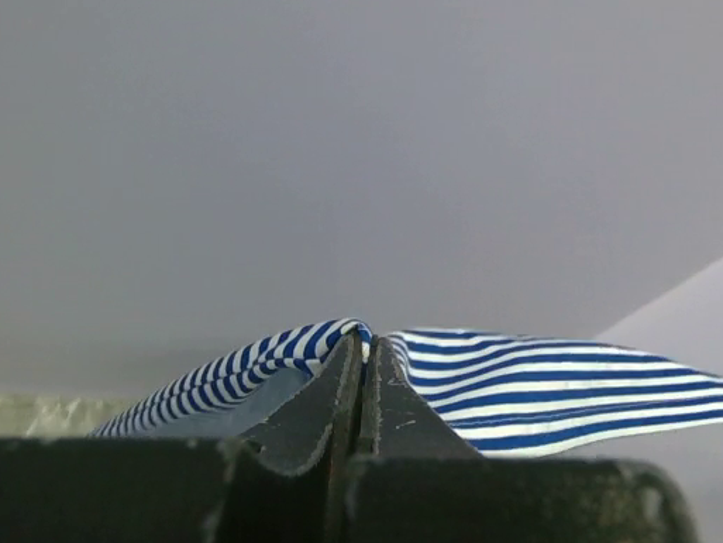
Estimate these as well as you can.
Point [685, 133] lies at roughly 49 cm from the camera.
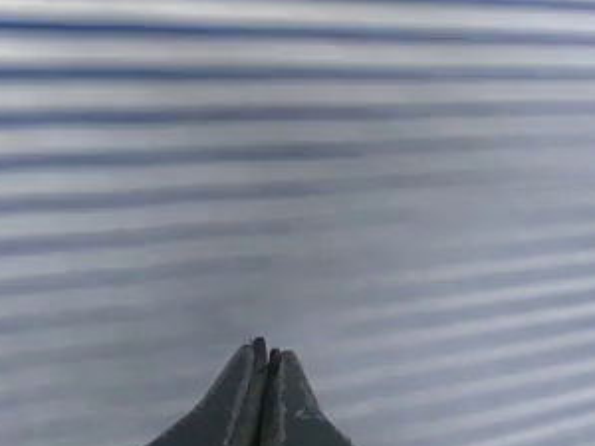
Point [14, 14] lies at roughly 16 cm from the camera.
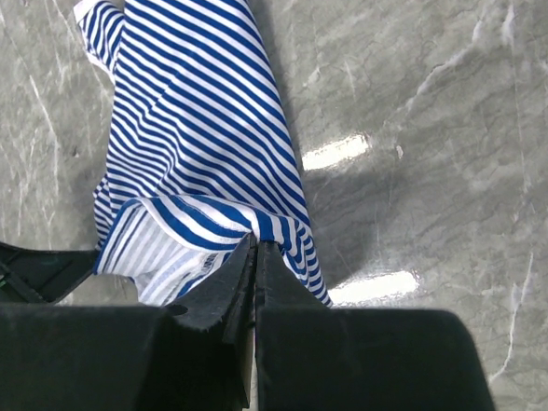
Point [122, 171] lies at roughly 36 cm from the camera.
